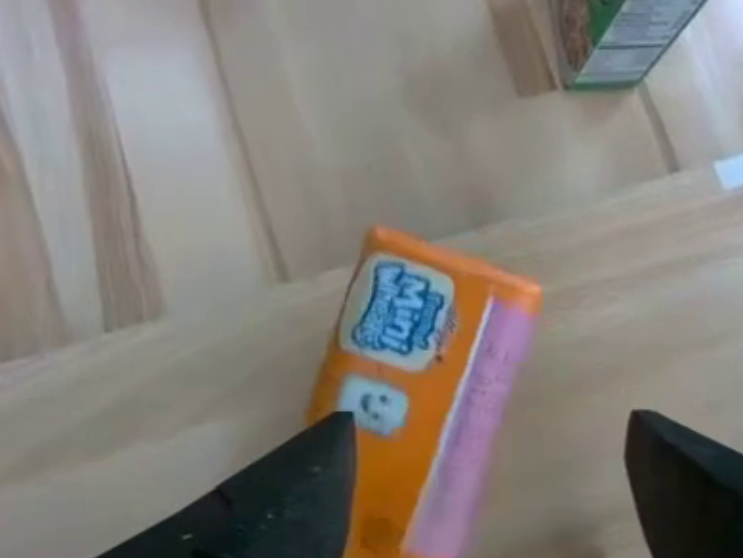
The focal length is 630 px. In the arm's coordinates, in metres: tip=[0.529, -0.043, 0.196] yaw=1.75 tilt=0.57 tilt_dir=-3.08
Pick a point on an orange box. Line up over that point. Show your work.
Orange box: pixel (421, 402)
Spot straight below the gripper: (490, 452)
Error right in the picture ≈ -0.014 m
Error up in the picture ≈ 0.010 m
Picture right, in the arm's axes = (cos(yaw), sin(yaw)) = (cos(1.75), sin(1.75)) = (-0.178, 0.984)
Picture up, in the arm's axes = (-sin(yaw), cos(yaw)) = (-0.984, -0.178)
Move = error right × picture right + error up × picture up = -0.014 × (-0.178, 0.984) + 0.010 × (-0.984, -0.178) = (-0.007, -0.016) m
New position = tip + move = (0.529, -0.043) + (-0.007, -0.016) = (0.522, -0.059) m
Distance to move = √((-0.007)² + (-0.016)²) = 0.017 m
Lined up before moving (within 0.02 m)? 0.017 < 0.02, so yes
